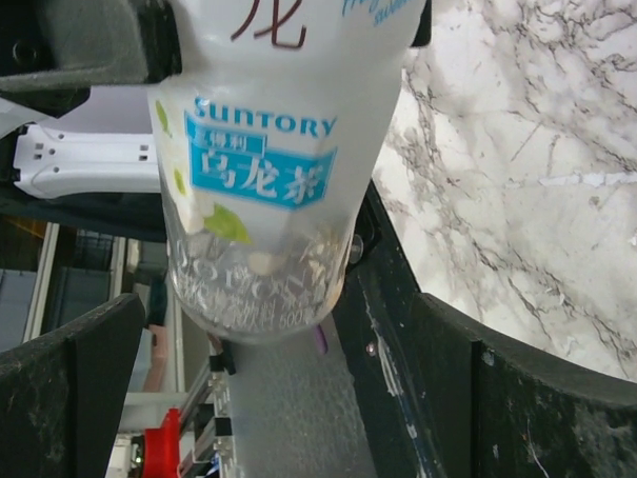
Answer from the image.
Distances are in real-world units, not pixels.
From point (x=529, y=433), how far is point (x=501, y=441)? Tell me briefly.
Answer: Somewhere around 0.012 m.
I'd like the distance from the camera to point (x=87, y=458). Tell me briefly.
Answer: Close to 0.105 m.
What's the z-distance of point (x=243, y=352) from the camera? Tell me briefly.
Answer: About 0.740 m from the camera.
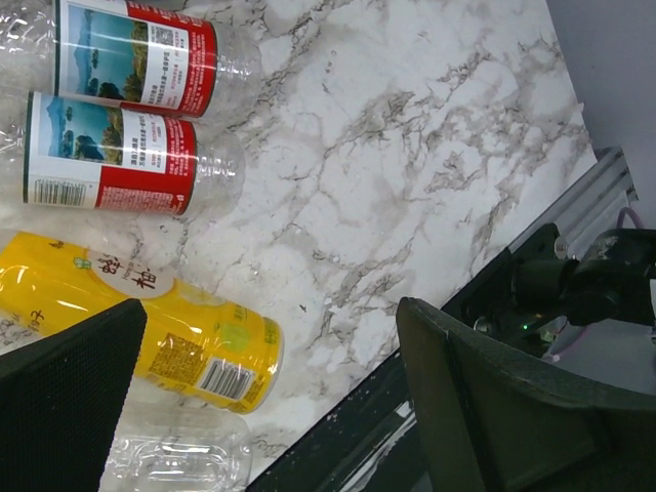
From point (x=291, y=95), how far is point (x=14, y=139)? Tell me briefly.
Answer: Somewhere around 0.212 m.
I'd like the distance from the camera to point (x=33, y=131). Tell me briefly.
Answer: Close to 0.217 m.
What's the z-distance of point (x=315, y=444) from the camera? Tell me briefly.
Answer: About 0.381 m from the camera.
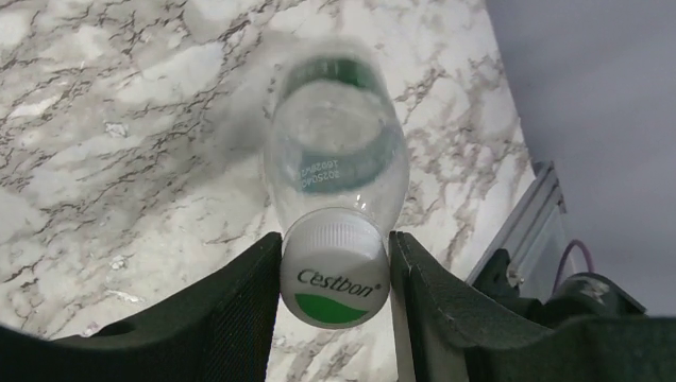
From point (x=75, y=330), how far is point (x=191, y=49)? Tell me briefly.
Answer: Somewhere around 0.165 m.
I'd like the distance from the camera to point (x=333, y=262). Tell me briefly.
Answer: Close to 0.132 m.
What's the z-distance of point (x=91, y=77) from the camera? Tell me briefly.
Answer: About 0.236 m from the camera.
